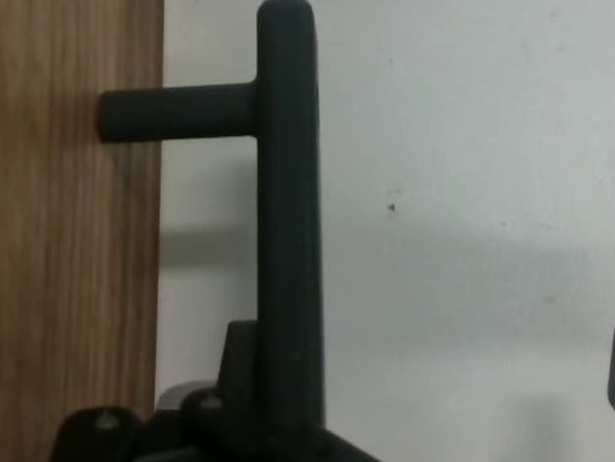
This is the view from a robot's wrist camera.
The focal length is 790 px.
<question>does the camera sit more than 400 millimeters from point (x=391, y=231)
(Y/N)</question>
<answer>N</answer>
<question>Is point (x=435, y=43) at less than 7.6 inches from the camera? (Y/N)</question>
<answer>N</answer>
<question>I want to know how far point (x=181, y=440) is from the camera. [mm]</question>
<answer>129 millimeters</answer>
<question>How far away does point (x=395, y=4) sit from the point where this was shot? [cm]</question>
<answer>27.4 centimeters</answer>
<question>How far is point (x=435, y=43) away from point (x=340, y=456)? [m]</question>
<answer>0.190 meters</answer>
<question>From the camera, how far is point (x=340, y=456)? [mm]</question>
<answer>109 millimeters</answer>
